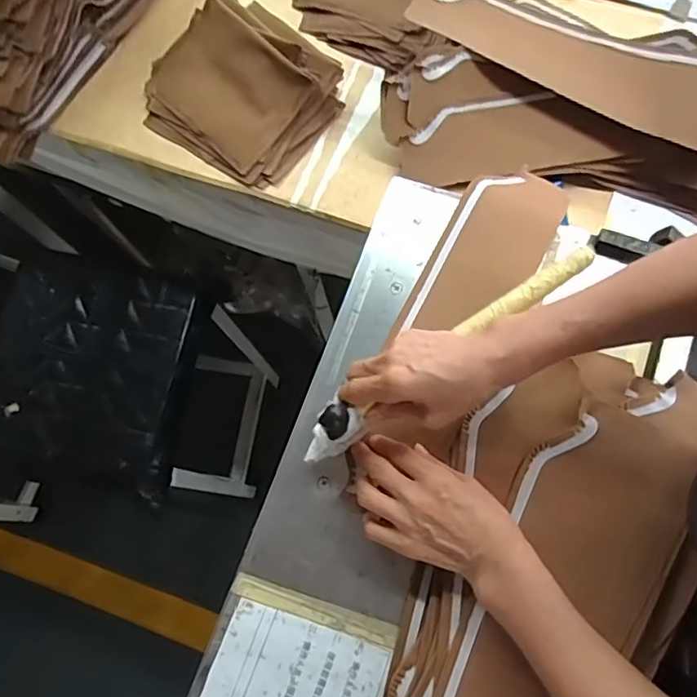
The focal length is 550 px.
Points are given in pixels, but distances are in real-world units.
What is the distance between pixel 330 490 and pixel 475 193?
0.326 meters

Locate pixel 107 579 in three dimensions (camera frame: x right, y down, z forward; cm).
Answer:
(-59.2, 57.3, 135.3)

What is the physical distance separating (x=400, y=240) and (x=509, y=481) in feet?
0.842

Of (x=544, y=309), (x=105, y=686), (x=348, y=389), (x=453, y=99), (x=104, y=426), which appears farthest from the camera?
(x=105, y=686)

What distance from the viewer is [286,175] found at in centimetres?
73.5

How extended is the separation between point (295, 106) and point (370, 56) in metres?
0.142

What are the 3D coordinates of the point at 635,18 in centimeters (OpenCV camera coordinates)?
(40.6, -46.0, 80.0)

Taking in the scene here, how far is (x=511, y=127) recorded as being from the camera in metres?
0.697

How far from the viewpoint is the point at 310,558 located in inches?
18.14

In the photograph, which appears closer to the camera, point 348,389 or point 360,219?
point 348,389

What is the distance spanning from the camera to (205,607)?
127.7 centimetres

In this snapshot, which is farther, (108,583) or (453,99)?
(108,583)

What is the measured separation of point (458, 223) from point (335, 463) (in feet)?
0.862

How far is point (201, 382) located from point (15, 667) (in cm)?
96.1

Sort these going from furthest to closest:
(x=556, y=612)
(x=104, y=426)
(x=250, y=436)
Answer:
(x=250, y=436), (x=104, y=426), (x=556, y=612)

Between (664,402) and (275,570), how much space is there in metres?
0.360

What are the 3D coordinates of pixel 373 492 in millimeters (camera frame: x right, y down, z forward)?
(20, 115, 427)

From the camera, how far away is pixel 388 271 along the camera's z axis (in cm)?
54.1

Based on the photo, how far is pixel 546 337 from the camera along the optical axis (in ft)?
1.255

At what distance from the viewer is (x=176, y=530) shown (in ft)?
4.487

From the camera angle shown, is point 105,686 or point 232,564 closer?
point 232,564

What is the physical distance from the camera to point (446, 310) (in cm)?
51.9

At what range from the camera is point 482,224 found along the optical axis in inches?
21.96
